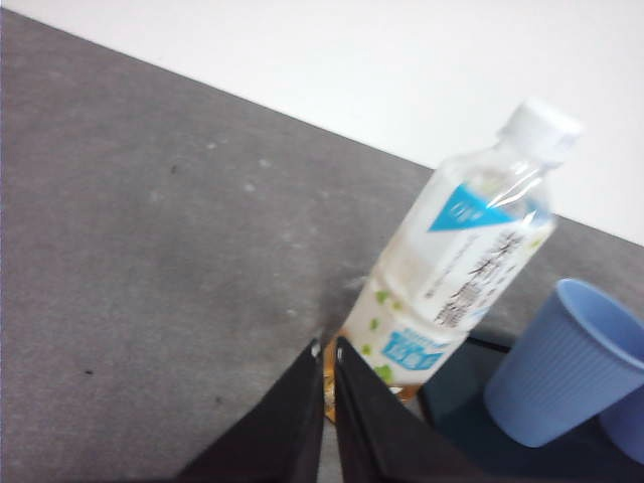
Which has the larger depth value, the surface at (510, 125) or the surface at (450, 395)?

the surface at (450, 395)

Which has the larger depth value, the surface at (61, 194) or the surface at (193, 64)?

the surface at (193, 64)

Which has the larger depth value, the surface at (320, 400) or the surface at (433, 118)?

the surface at (433, 118)

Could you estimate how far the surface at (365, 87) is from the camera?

69.4 cm

